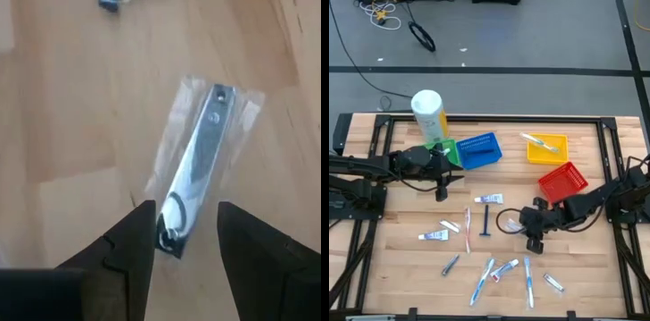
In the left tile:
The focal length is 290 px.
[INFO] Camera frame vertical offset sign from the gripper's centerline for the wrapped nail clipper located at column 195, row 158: Up.
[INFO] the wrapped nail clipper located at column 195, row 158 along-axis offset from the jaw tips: 20 mm.
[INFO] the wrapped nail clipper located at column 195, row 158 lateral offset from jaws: Right by 3 mm.
